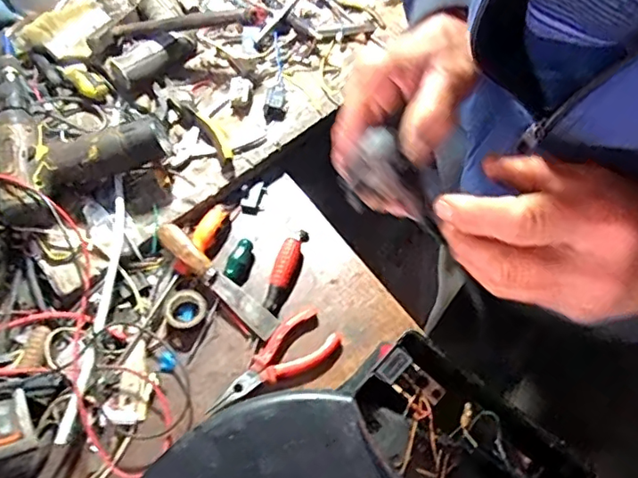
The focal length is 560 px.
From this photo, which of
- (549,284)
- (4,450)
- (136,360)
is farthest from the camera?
(136,360)

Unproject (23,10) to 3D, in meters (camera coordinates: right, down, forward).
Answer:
(-0.390, -0.302, 0.736)

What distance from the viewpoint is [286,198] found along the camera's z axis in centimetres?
65.1

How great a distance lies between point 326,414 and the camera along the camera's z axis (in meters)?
0.430

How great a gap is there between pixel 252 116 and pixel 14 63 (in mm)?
290

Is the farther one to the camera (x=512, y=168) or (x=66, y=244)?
(x=66, y=244)

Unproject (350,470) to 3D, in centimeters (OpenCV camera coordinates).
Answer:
(2.4, 17.2, 41.5)

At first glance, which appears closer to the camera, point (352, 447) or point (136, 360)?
point (352, 447)

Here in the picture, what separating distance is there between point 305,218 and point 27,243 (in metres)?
0.303

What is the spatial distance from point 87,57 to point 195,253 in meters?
0.318

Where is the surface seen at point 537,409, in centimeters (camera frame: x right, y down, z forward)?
(28.1, 21.9, 71.6)

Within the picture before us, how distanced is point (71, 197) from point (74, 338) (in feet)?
0.510

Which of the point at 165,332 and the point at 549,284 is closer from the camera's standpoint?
the point at 549,284

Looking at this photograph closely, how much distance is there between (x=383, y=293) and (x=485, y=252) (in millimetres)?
313

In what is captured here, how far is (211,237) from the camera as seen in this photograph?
1.985 ft

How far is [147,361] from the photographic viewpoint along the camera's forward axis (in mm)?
566

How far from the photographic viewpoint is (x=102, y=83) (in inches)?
26.15

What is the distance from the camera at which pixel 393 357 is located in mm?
432

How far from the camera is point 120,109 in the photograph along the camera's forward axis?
0.668 meters

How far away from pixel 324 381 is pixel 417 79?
327 millimetres

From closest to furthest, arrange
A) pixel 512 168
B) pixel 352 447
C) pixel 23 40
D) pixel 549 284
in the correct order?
1. pixel 549 284
2. pixel 512 168
3. pixel 352 447
4. pixel 23 40

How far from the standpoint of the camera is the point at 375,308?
0.580 meters

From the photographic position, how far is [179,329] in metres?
0.569
